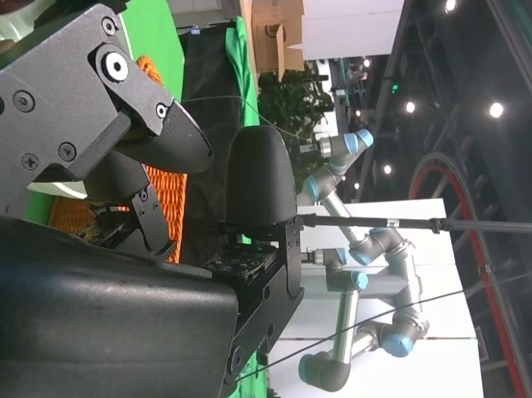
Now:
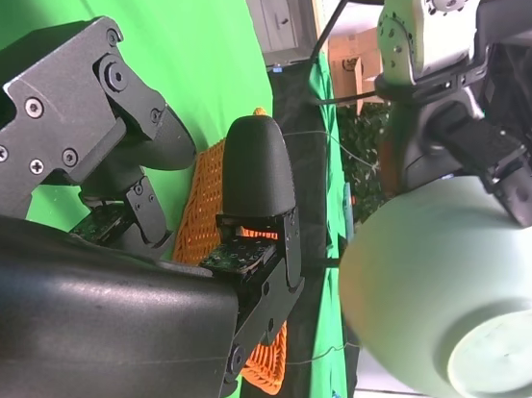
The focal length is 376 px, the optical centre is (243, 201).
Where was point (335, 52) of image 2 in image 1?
[258, 17]
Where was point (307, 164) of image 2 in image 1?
[221, 128]
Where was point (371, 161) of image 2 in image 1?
[295, 128]
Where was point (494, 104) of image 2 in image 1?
[406, 77]
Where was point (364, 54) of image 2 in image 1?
[286, 20]
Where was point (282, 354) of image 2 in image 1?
hidden
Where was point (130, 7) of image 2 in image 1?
out of view
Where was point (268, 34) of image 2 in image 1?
out of view
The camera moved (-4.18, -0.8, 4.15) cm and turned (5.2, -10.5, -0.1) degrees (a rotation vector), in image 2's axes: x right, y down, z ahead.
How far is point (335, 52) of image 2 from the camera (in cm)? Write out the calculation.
Same point in image 1: (258, 17)
Lens distortion: small
Without the rotation = (258, 17) rotated by (-5.2, 10.5, 0.1) degrees = (327, 54)
Disparity in x = 327 - 335 = -8 px, too small to triangulate
Estimated depth ≈ 221.4 cm
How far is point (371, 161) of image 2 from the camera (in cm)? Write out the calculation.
Same point in image 1: (295, 128)
Lens distortion: small
Without the rotation = (295, 128) rotated by (-5.2, 10.5, 0.1) degrees = (367, 161)
Disparity in x = 367 - 371 = -4 px, too small to triangulate
Estimated depth ≈ 393.1 cm
